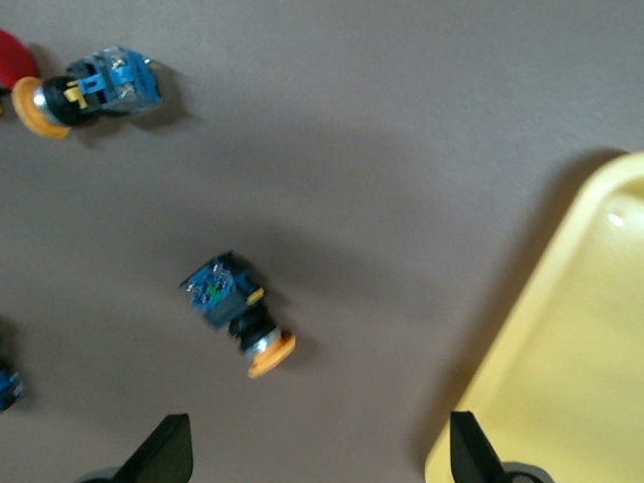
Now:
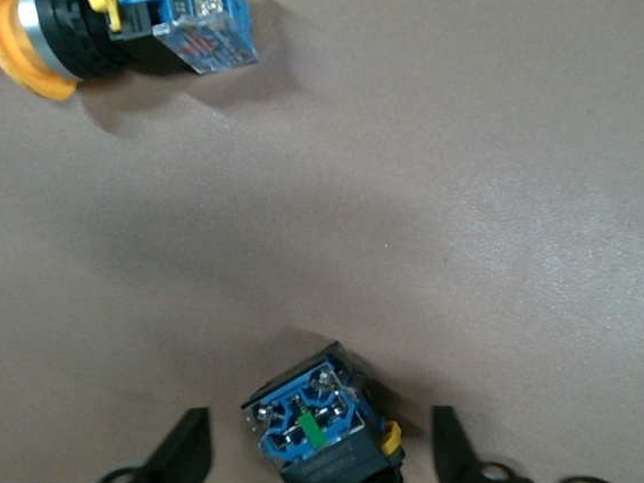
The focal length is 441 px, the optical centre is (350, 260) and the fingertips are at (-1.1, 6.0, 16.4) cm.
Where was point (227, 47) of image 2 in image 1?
[143, 103]
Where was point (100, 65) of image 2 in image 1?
[81, 119]
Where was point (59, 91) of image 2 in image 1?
[61, 133]
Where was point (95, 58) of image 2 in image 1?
[78, 117]
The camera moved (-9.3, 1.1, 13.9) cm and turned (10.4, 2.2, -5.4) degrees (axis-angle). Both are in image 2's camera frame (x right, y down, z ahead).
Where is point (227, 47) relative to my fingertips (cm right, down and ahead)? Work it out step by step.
Same point in image 1: (143, 103)
Lens distortion: small
Corrected for the turn = (143, 103) rotated by (-10.4, -2.2, 5.4) degrees = (145, 168)
Parallax in y = 168 - 47 = 121 px
Pixels from centre = 168 - 260 = -92 px
Depth = (focal length * move down - pixels from centre * move ahead) / parallax = (441 * 1.1 - (-92) * 13.9) / 121 = (485.1 - (-1278.8)) / 121 = 1763.9 / 121 = 14.6 cm
Right of the camera = (x - centre x) * depth / focal length = (227 - 350) * 14.6 / 441 = -4.1 cm
Down from the camera = (y - centre y) * depth / focal length = (47 - 260) * 14.6 / 441 = -7.1 cm
From the fingertips = (right, down, depth) - fingertips = (-4.1, -7.1, 14.6) - (-1.1, 6.0, 16.4) = (-3.0, -13.1, -1.8) cm
Would closing now pinch that exact spot? no
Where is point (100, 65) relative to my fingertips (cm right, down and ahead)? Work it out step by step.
Same point in image 1: (81, 119)
Lens distortion: small
Corrected for the turn = (81, 119) rotated by (-10.4, -2.2, 5.4) degrees = (81, 176)
Parallax in y = 176 - 65 = 111 px
Pixels from centre = 176 - 260 = -84 px
Depth = (focal length * move down - pixels from centre * move ahead) / parallax = (441 * 1.1 - (-84) * 13.9) / 111 = (485.1 - (-1167.6)) / 111 = 1652.7 / 111 = 14.9 cm
Right of the camera = (x - centre x) * depth / focal length = (100 - 350) * 14.9 / 441 = -8.4 cm
Down from the camera = (y - centre y) * depth / focal length = (65 - 260) * 14.9 / 441 = -6.6 cm
From the fingertips = (right, down, depth) - fingertips = (-8.4, -6.6, 14.9) - (-1.1, 6.0, 16.4) = (-7.3, -12.6, -1.5) cm
Would closing now pinch that exact spot? no
